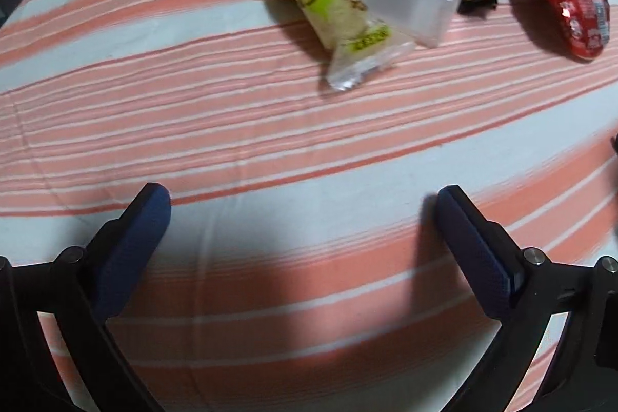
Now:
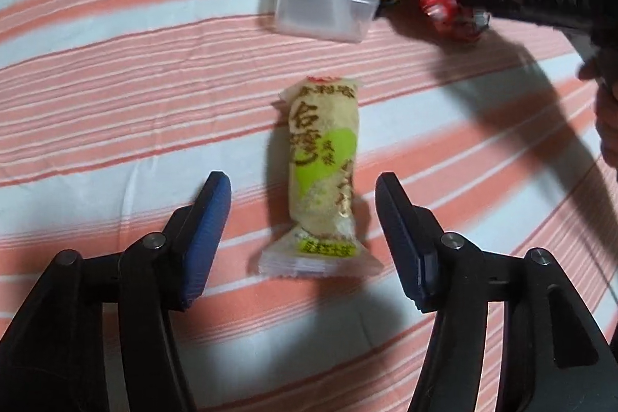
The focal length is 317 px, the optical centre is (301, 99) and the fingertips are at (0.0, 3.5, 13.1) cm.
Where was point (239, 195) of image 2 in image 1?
[342, 244]
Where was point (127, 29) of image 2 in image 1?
[201, 32]
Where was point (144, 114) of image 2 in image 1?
[225, 139]
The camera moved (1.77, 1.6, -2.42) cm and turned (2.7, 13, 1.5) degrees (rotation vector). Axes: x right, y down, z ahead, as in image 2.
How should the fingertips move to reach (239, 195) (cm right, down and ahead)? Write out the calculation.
Match in image 1: (342, 244)
Lens distortion: significant, but it mostly cancels in the depth
Corrected for the turn = (342, 244) rotated by (-2.7, -13, -1.5) degrees = (274, 262)
Disparity in y = 262 − 195 = 67 px
Pixels from centre = 262 − 99 = 163 px
Depth = (focal length × move down − pixels from centre × move ahead) ÷ disparity = (317 × 1.6 − 163 × (-2.42)) ÷ 67 = (507.2 − (-394.46)) ÷ 67 = 901.66 ÷ 67 = 13.5 cm
Right of the camera ≈ -2.7 cm
Down from the camera ≈ 4.3 cm
Offset = (right, down, depth) − fingertips = (-2.7, 4.3, 13.5) − (0.0, 3.5, 13.1) = (-2.7, 0.8, 0.4) cm
If I closed now, would that point be between the fingertips? maybe
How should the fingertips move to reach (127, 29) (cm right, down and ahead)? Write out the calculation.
Match in image 1: (201, 32)
Lens distortion: too large to triangulate
Depth ≈ 16.8 cm
Right of the camera ≈ -10.6 cm
Down from the camera ≈ -4.3 cm
Offset = (right, down, depth) − fingertips = (-10.6, -4.3, 16.8) − (0.0, 3.5, 13.1) = (-10.6, -7.8, 3.7) cm
If I closed now, would that point be between the fingertips? no
